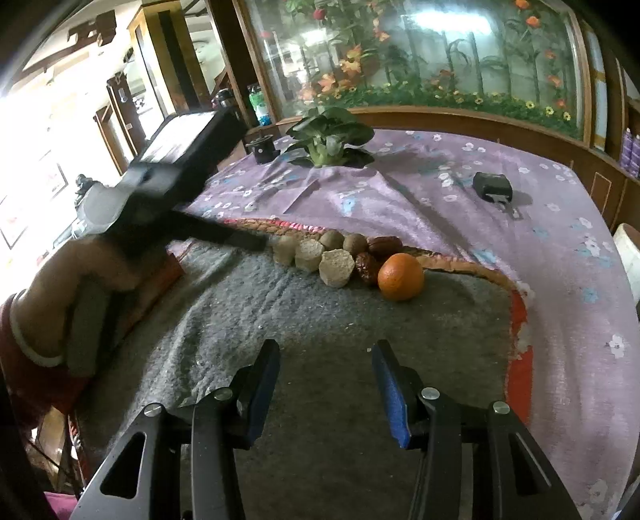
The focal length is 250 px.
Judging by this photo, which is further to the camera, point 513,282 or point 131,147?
point 131,147

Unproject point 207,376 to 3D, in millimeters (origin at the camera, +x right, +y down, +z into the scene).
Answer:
(-91, 73, 171)

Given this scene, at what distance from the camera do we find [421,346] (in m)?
0.152

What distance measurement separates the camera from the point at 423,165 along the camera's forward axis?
35.4cm

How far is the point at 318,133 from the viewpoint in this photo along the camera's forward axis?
366 mm

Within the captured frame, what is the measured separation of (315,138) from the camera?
1.229 feet

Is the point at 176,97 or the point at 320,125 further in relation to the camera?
the point at 176,97

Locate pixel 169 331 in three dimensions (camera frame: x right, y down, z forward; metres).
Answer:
(-0.155, 0.047, 0.212)

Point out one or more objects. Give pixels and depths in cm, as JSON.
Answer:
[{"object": "orange fruit", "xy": [401, 276], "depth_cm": 16.4}, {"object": "mat", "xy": [320, 312], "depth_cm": 19.3}]

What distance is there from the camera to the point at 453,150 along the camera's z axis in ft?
1.283

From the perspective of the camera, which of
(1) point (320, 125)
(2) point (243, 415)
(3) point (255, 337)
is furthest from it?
(1) point (320, 125)

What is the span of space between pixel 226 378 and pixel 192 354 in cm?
4.6

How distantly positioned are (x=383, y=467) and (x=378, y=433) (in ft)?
0.071

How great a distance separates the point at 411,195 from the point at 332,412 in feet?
0.896

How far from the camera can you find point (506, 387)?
112mm

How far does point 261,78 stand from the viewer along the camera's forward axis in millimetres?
1103

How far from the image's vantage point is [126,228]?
0.093 meters

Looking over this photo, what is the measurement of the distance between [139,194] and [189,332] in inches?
5.79
